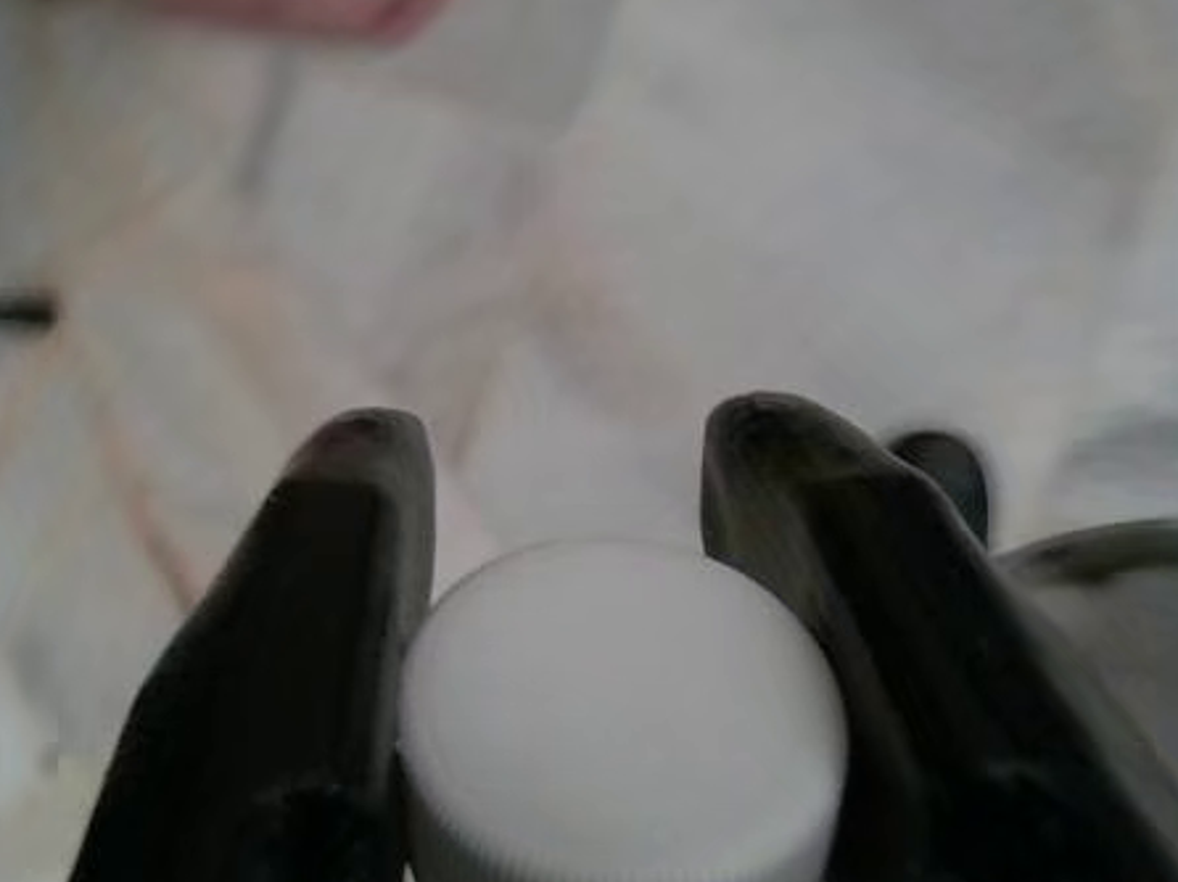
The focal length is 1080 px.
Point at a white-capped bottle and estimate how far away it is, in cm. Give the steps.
Position in the image: (619, 761)
Endpoints: (405, 769), (843, 769)
Apparent size = 843 - 405 = 438 px
Physical size ≈ 2.6 cm
Distance = focal length · physical size / apparent size = 1080 · 2.6 / 438 = 6.4 cm
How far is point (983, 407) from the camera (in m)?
0.601
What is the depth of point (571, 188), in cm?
66.3
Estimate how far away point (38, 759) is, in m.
0.731
